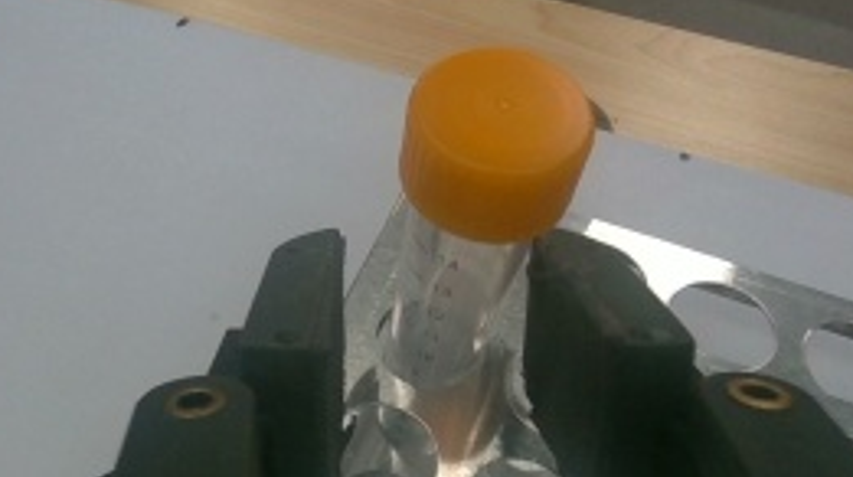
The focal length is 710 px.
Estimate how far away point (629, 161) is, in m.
0.25
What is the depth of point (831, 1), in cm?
147.9
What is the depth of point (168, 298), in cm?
21.4
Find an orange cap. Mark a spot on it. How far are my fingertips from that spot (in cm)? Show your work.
Where the fingertips would meet: pixel (441, 338), depth ~ 11.2 cm
Orange cap: pixel (498, 119), depth ~ 7.6 cm
Forward = object depth - fingertip depth = 7.6 - 11.2 = -3.6 cm
Right of the fingertips ~ 0.3 cm
Down from the fingertips ~ -2.6 cm
Total distance = sqrt(forward**2 + right**2 + down**2) = sqrt((-3.6)**2 + 0.3**2 + (-2.6)**2) = 4.5 cm
